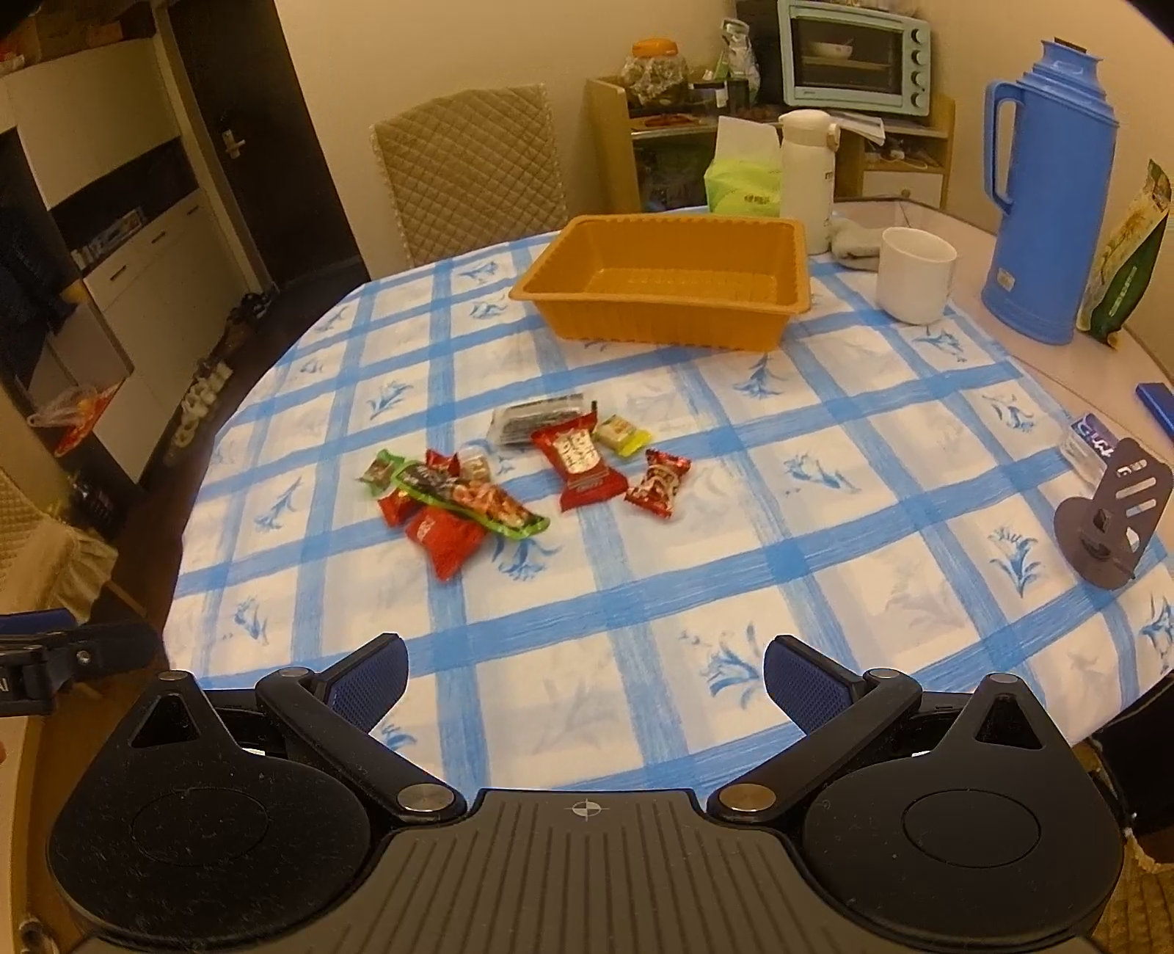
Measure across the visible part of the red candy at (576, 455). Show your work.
Actual span ≈ 6.6 cm
Opposite edges: (562, 423), (597, 502)
Apparent span = √((597 - 562)² + (502 - 423)²) = 86 px
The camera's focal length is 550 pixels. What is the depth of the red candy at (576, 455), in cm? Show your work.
Depth = focal length · actual span / apparent span = 550 · 6.6 / 86 = 42.2 cm
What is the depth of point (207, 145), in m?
2.00
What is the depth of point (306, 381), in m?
0.58
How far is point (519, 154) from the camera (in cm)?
112.1
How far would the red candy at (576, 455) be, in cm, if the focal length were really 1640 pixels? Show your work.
Depth = focal length · actual span / apparent span = 1640 · 6.6 / 86 = 125.9 cm
